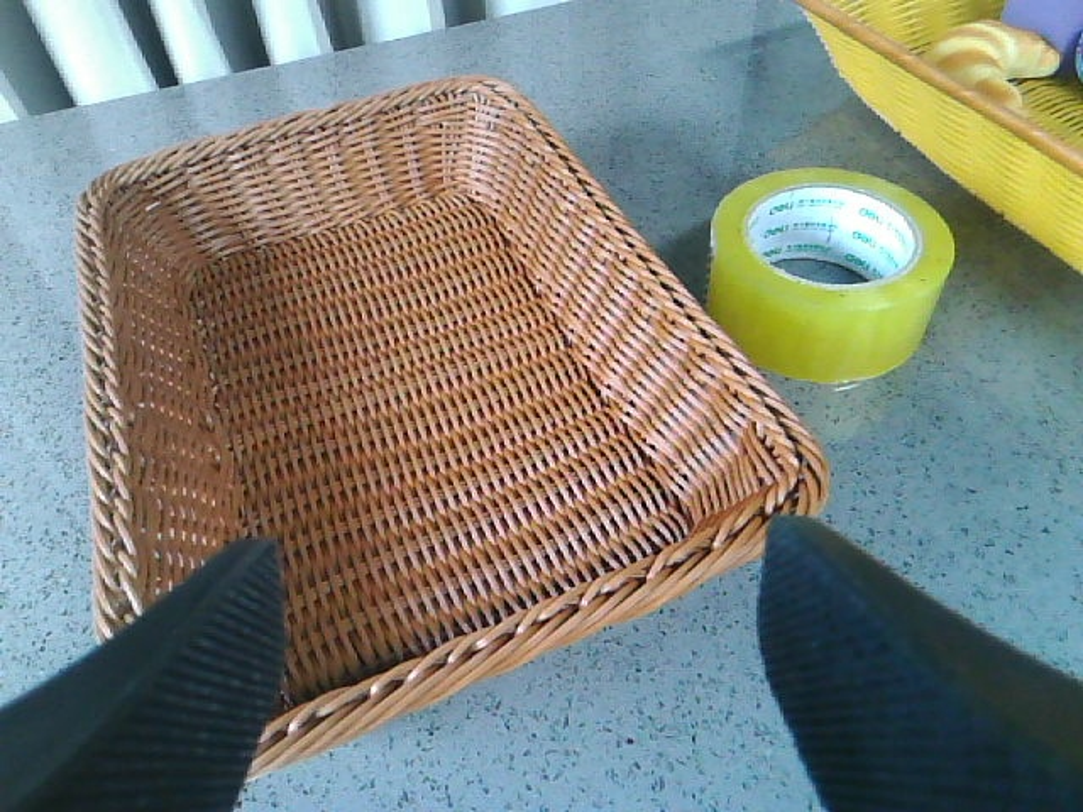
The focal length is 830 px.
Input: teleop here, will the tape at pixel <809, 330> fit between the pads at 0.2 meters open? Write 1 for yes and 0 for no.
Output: 1
